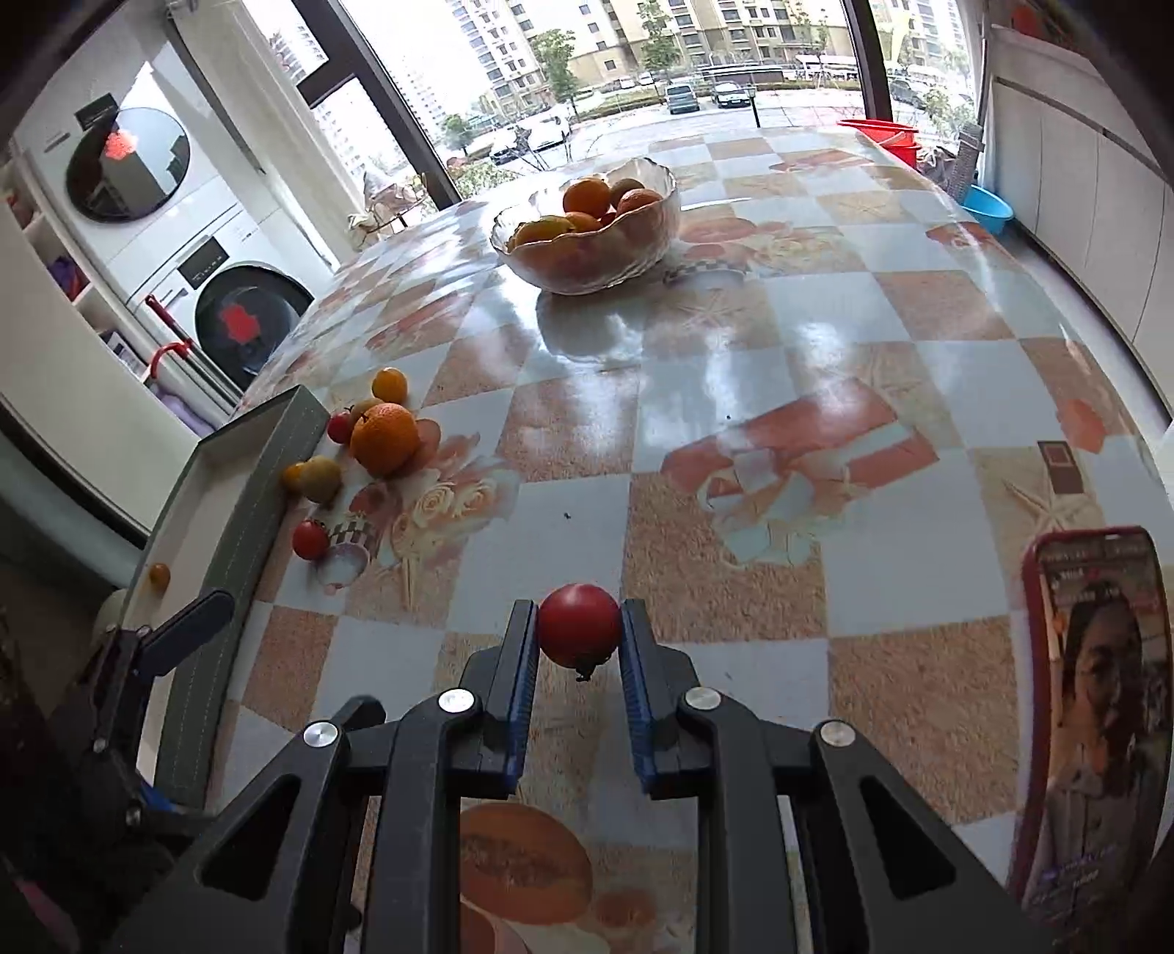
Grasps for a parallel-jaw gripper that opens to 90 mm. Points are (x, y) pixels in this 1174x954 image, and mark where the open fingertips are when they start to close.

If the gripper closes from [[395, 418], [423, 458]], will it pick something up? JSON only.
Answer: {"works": true}

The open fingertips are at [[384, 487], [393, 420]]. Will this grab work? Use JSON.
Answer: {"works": true}

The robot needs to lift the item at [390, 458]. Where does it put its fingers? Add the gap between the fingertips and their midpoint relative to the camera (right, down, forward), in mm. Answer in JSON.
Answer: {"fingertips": [[346, 488], [442, 407]], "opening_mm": 70, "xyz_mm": [-98, -29, 227]}

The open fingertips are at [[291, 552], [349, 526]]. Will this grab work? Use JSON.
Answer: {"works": true}

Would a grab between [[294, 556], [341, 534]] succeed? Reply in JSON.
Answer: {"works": true}

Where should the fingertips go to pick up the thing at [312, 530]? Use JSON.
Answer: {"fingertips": [[297, 579], [338, 511]]}

